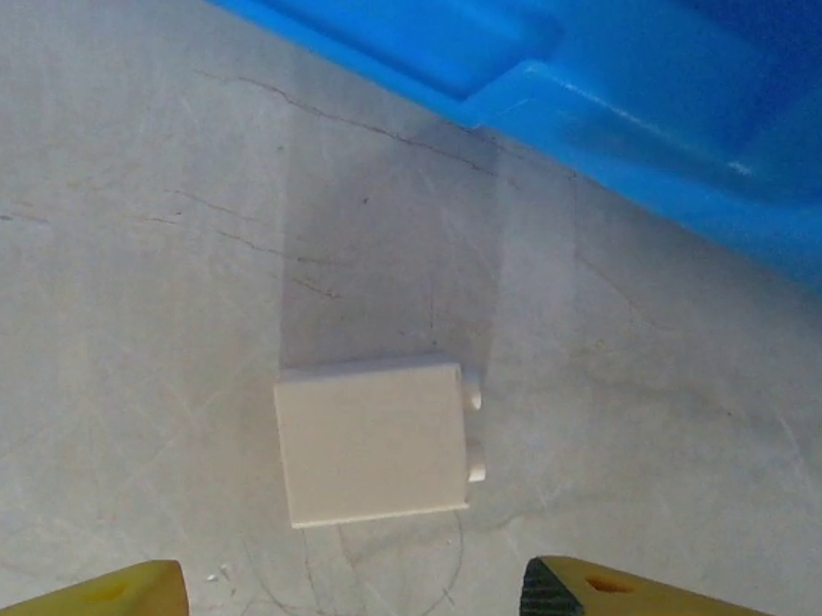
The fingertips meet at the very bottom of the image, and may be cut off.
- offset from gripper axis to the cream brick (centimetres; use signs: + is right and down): 0.5, -0.4
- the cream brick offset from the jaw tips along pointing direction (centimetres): 3.6
